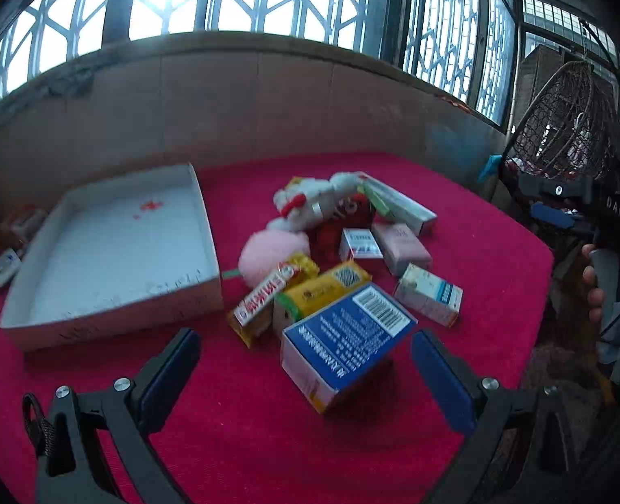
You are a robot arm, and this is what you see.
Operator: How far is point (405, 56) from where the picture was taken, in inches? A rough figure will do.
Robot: Approximately 28 in
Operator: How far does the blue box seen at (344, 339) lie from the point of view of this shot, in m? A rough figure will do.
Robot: Approximately 0.16 m
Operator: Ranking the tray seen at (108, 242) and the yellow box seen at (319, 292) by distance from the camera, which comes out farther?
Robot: The tray
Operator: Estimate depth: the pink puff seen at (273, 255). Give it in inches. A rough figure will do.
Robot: Approximately 9 in
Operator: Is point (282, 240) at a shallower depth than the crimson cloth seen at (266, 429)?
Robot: No
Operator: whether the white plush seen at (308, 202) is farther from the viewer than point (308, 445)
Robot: Yes
